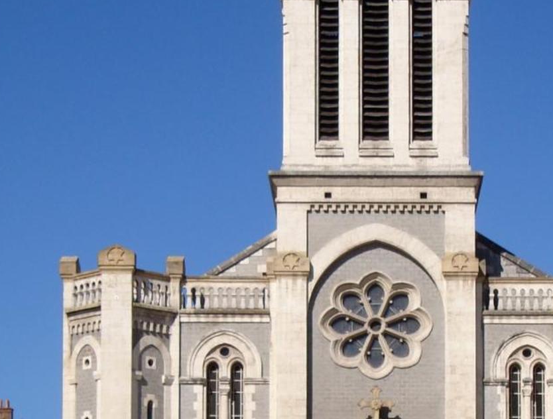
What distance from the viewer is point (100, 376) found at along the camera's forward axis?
3134 inches

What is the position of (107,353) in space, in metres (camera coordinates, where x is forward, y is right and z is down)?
(79.61, -6.14, 5.23)

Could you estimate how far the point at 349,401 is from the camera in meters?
79.7

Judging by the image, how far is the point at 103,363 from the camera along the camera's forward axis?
7961 cm

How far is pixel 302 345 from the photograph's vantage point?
3146 inches

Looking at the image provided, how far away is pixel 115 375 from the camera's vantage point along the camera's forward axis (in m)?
79.3

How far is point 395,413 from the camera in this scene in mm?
79592

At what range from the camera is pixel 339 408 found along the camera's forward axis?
3140 inches

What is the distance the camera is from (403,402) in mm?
79709

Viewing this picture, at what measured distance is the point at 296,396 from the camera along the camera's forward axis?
7939 cm

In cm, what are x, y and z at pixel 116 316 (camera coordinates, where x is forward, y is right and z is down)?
(7986, -582, 390)
